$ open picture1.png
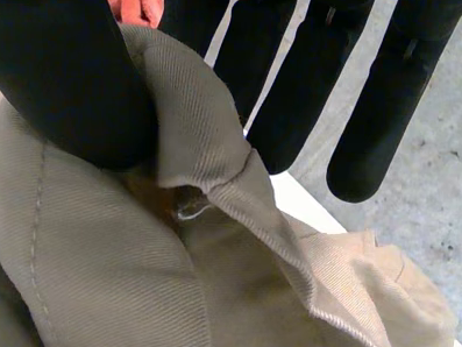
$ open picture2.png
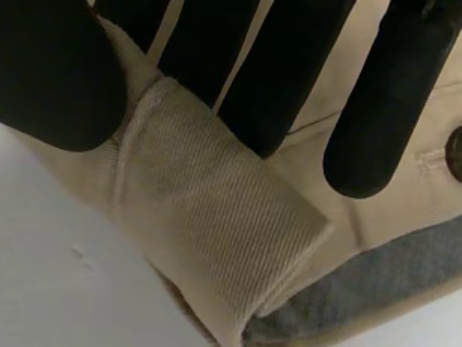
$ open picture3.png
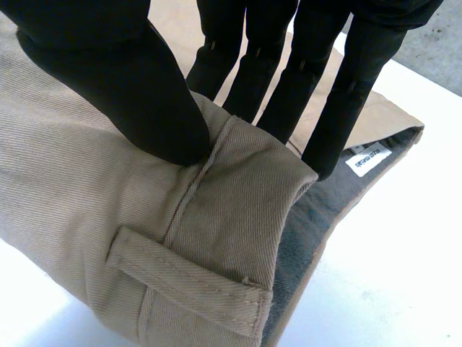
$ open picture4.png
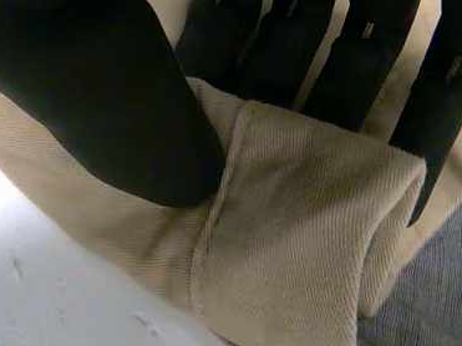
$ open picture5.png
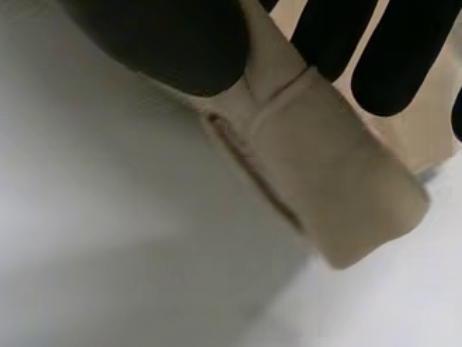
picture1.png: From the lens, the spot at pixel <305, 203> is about 629 mm away.
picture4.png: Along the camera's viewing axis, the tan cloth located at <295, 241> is 107 mm out.
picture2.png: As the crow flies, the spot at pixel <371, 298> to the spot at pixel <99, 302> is 81 mm.
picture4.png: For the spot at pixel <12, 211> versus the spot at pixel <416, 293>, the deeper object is the spot at pixel <416, 293>.
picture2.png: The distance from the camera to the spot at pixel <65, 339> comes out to 149 mm.
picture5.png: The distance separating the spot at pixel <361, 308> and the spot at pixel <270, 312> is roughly 62 mm.
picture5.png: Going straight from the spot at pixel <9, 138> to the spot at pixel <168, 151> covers 72 mm.
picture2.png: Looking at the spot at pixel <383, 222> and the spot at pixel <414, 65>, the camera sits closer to the spot at pixel <414, 65>.
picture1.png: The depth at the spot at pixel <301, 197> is 633 mm.
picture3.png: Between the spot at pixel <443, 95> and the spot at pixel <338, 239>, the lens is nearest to the spot at pixel <338, 239>.
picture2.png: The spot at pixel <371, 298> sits 182 mm from the camera.
